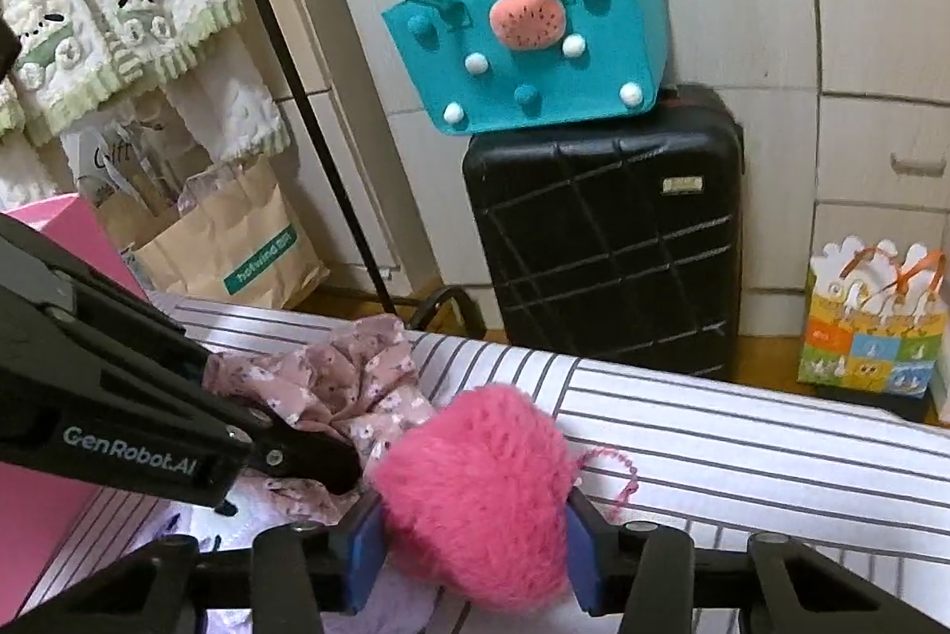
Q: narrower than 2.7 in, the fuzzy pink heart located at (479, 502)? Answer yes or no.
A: yes
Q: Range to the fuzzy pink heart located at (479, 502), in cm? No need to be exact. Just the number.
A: 14
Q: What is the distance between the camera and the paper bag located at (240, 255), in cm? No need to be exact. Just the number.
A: 104
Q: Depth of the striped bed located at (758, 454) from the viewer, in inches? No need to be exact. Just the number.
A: 7
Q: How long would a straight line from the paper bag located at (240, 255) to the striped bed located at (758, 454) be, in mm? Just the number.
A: 1042
